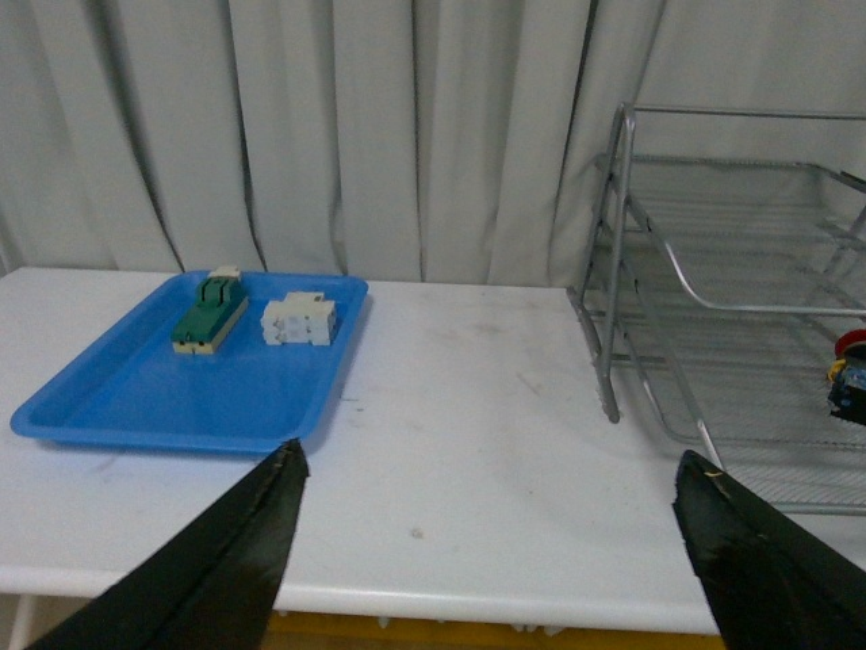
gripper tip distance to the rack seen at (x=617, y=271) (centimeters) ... 44.6
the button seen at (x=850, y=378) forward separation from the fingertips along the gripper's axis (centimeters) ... 22.2
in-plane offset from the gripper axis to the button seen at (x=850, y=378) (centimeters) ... right: 27.6, down: 14.0
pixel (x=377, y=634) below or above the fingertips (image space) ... below
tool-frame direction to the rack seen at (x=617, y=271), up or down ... down
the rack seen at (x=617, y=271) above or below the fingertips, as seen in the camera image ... above
